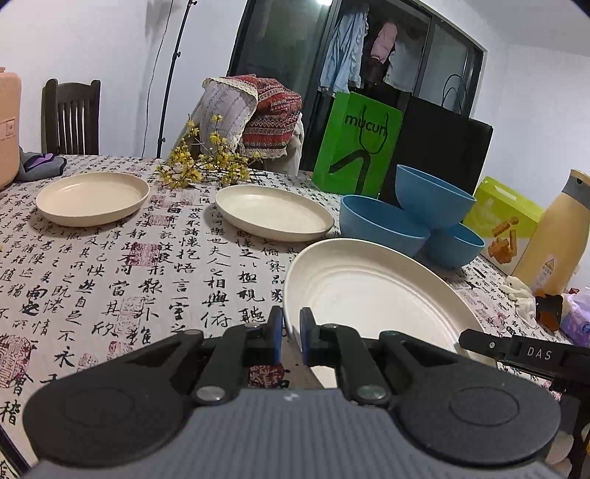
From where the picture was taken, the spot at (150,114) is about 149cm away.
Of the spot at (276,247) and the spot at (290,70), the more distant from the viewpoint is the spot at (290,70).
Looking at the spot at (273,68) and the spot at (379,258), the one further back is the spot at (273,68).
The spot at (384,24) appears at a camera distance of 205cm.
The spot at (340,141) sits 65cm from the camera.
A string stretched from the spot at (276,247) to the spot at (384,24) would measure 301cm.
